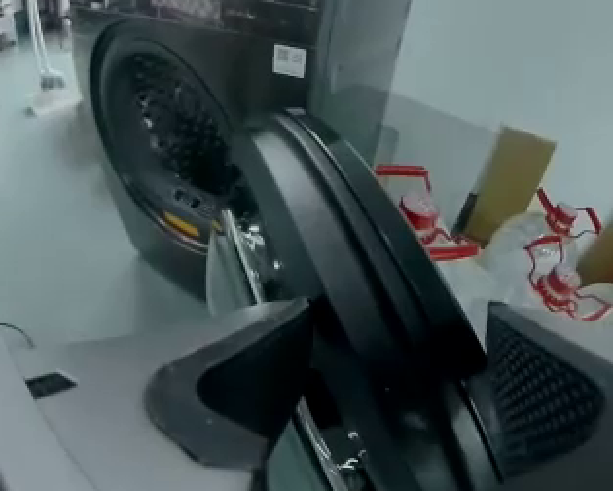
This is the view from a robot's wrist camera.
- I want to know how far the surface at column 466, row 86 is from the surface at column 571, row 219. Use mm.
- ~580 mm
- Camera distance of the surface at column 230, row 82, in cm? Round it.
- 35 cm.
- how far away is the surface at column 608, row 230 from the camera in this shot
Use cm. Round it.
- I'd say 79 cm.
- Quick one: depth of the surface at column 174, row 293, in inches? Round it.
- 37 in, roughly.
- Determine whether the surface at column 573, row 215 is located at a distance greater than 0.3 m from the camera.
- Yes.
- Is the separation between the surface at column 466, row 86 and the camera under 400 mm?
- No.
